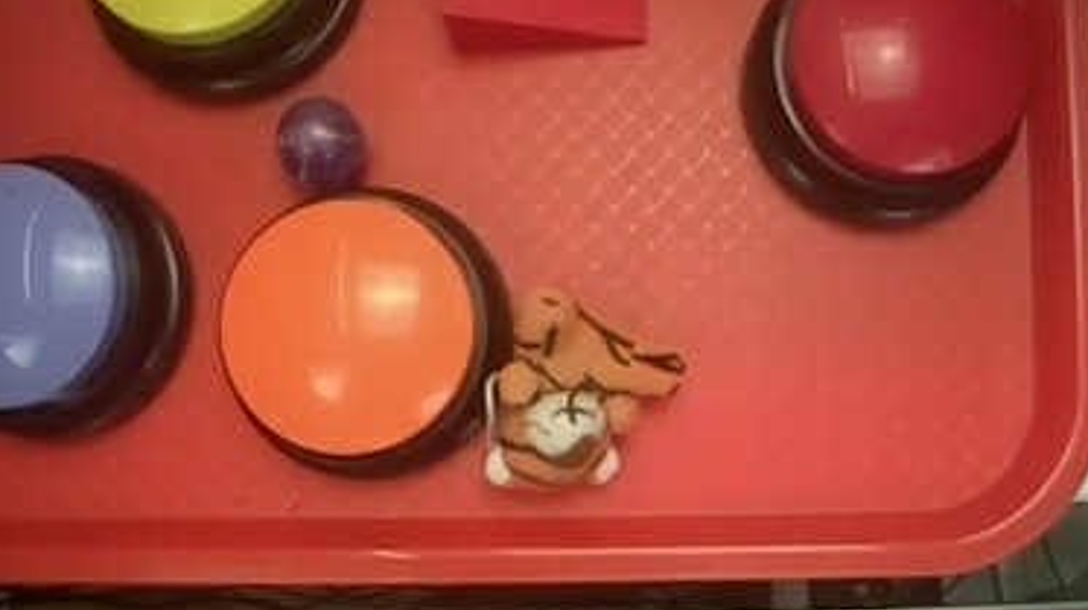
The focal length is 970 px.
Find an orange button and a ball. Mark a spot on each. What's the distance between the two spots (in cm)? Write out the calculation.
Orange button: pixel (354, 319), depth ≈ 26.2 cm
Ball: pixel (325, 144), depth ≈ 27.4 cm
Difference across the image ≈ 5.4 cm
Depth difference = 27.4 - 26.2 = 1.2 cm
Straight-line distance = √(difference across the image² + depth difference²) = √(5.4² + 1.2²) = 5.5 cm
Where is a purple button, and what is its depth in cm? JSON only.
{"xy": [10, 284], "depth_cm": 25.7}
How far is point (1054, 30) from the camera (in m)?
0.293
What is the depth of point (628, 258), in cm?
29.8
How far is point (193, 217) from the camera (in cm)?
29.4
